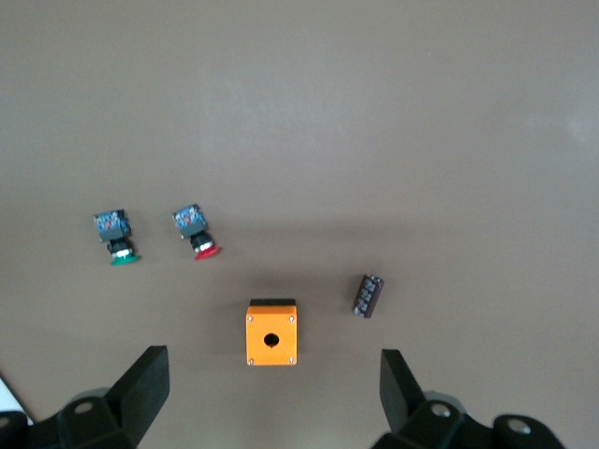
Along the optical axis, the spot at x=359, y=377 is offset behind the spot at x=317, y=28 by 10 cm.
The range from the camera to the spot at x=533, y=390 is 62 cm.
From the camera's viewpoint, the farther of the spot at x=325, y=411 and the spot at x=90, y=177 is the spot at x=325, y=411.
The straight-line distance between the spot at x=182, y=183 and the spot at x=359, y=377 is 42 cm.
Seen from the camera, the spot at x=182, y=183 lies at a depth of 53 cm.
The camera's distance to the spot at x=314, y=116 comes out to 52 cm.
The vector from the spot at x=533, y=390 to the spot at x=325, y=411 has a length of 36 cm.
